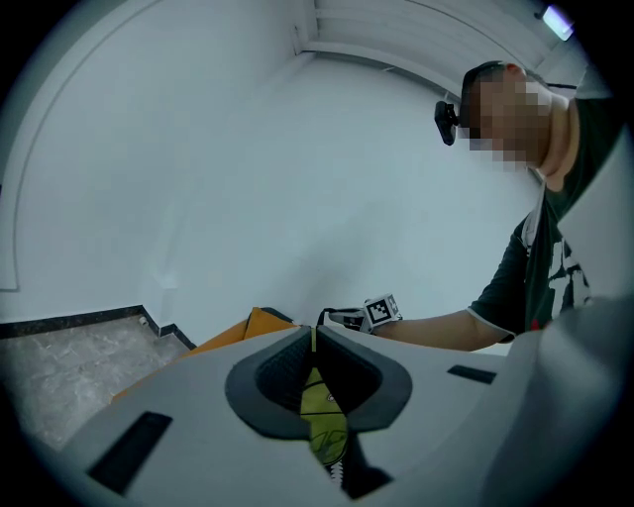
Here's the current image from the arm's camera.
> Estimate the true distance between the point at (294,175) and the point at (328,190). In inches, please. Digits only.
7.9
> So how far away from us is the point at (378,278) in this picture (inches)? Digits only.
27.1
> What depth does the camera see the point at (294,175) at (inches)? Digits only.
29.1
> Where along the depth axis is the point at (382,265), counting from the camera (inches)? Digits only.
27.1
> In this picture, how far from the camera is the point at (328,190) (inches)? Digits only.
28.4
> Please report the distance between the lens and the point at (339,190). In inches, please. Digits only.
28.2
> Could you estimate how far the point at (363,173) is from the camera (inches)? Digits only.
27.8
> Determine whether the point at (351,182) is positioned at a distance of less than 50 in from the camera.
yes
